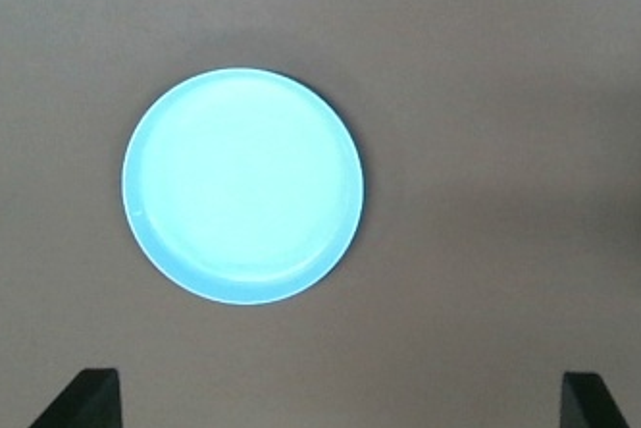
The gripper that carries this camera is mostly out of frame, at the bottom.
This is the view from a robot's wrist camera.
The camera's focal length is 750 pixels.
Given the gripper's current pointing direction, how far ahead of the fingertips is the light-blue plate seen at 241,182? A rough figure will do. About 426 millimeters.
Where is the light-blue plate seen at 241,182 left-right relative to the gripper fingers, and how far? A rough figure will do. 105 millimeters left or so.
